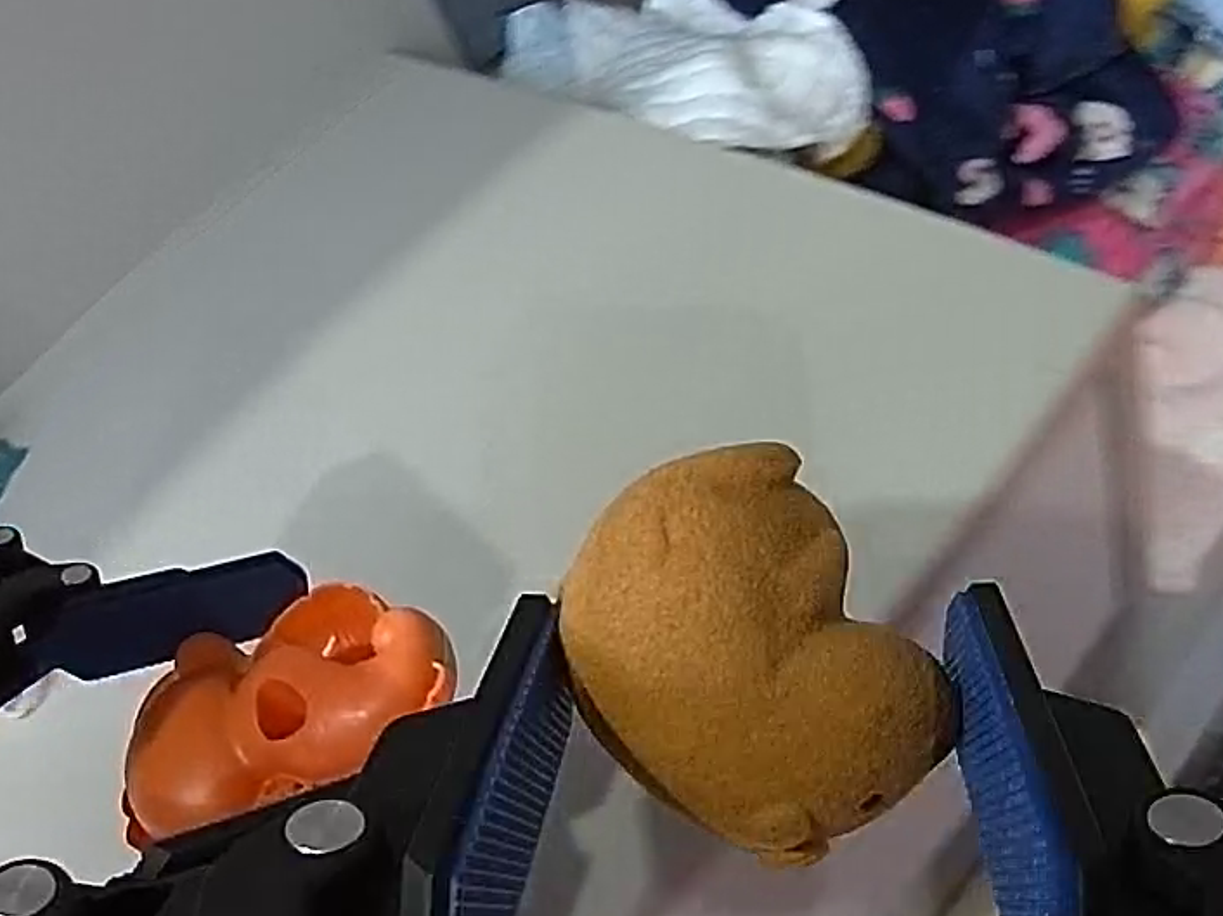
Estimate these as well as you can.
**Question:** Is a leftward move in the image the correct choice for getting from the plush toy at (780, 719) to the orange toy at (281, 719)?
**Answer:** yes

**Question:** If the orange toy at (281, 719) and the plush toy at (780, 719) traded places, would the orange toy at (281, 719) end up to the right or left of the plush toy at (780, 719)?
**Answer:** right

